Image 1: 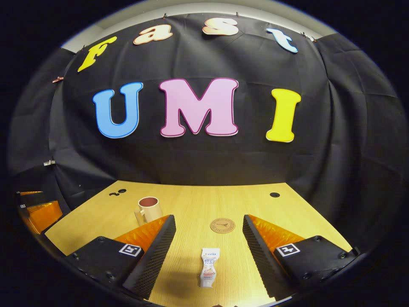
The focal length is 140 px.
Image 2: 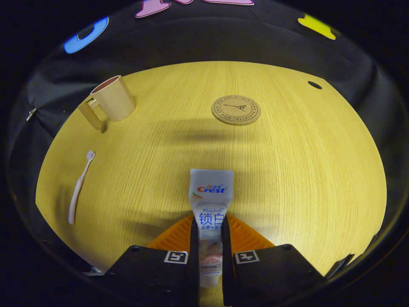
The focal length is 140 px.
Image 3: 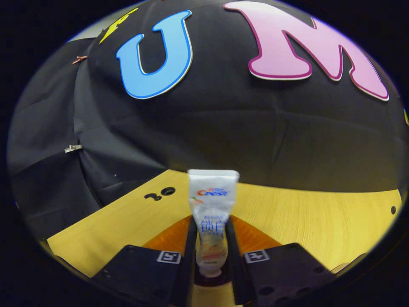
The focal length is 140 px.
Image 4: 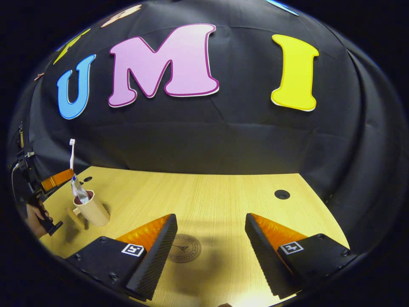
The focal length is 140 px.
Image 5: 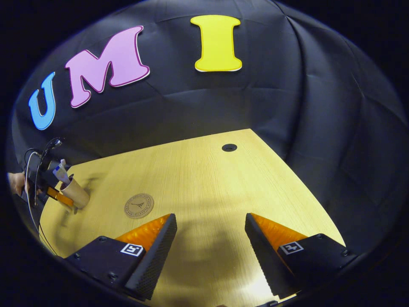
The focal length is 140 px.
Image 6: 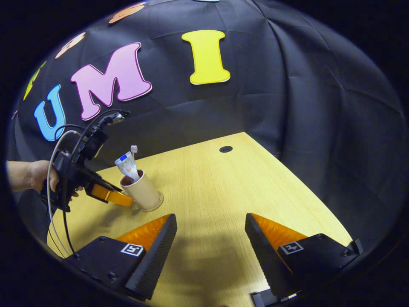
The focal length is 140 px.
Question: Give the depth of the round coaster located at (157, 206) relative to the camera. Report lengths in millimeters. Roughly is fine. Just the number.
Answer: 333

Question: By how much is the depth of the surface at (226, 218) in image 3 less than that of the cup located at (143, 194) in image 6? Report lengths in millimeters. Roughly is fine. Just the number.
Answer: 190

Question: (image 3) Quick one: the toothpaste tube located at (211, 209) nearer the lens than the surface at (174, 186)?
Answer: yes

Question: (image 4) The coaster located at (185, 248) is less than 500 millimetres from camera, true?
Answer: yes

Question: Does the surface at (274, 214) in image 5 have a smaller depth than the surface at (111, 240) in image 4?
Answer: no

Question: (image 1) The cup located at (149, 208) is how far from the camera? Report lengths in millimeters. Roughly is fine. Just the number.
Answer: 395

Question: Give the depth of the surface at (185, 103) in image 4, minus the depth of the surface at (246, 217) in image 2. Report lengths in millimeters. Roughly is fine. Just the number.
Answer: 214

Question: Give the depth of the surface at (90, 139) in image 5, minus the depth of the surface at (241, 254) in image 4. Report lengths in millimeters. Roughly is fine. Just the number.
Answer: 270

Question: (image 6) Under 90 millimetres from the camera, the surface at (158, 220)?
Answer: no

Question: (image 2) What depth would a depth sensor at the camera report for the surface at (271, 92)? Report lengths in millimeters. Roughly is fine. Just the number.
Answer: 266

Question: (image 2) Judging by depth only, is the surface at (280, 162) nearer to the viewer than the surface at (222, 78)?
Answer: yes

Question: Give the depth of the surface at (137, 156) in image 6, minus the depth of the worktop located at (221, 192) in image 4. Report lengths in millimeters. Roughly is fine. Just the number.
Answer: 214

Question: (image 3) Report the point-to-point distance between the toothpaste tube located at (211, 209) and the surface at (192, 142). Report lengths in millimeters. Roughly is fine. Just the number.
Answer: 298

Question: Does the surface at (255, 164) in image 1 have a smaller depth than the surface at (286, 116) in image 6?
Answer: no

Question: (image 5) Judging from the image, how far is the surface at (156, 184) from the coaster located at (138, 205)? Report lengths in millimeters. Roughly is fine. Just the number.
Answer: 88

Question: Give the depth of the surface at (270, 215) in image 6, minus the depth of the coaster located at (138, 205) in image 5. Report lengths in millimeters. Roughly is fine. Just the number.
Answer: -66

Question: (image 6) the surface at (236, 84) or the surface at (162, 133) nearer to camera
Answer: surface at (236, 84)

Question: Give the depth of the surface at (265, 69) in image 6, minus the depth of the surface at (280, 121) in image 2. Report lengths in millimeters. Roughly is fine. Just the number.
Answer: 207

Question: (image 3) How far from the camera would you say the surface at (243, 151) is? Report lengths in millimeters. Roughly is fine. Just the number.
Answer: 337

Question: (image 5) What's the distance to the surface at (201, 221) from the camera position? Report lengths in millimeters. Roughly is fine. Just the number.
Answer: 245

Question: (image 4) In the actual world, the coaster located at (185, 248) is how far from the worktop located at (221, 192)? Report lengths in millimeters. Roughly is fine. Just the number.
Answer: 232

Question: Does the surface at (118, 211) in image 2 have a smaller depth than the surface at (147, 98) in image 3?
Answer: yes

